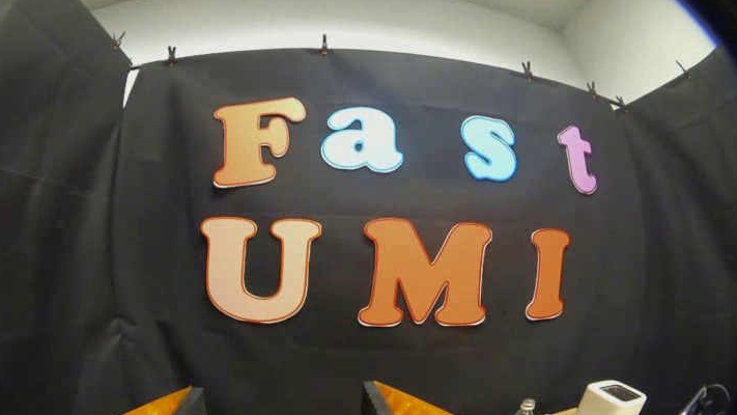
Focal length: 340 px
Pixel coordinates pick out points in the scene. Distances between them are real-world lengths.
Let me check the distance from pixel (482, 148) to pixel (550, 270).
0.451 meters

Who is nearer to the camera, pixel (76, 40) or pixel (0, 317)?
Pixel (0, 317)

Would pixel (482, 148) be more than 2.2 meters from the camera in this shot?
No

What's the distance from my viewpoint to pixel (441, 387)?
0.768 meters

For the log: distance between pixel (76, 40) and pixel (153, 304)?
0.887 meters

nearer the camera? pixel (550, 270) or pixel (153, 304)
Pixel (153, 304)

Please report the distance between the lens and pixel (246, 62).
0.973 meters

